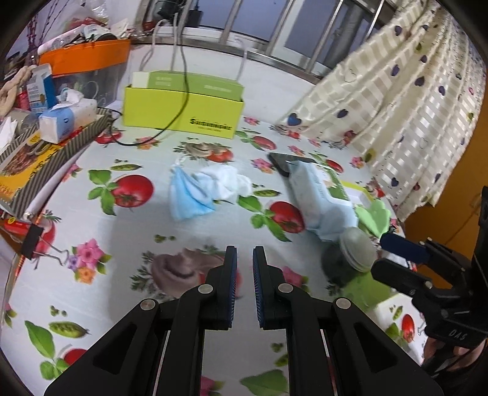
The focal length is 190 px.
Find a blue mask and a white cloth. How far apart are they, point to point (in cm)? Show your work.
Blue mask: pixel (190, 201), depth: about 23.0 cm
White cloth: pixel (222, 180), depth: about 24.0 cm
Difference across the image: about 4.8 cm
Depth difference = 24.0 - 23.0 = 1.0 cm
Straight-line distance = sqrt(difference across the image^2 + depth difference^2) = sqrt(4.8^2 + 1.0^2) = 4.9 cm
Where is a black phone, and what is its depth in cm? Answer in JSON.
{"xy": [280, 161], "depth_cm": 40.0}
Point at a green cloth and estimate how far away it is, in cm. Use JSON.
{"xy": [375, 217], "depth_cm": 29.4}
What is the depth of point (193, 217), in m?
0.24
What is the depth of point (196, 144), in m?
0.37
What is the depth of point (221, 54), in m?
0.41
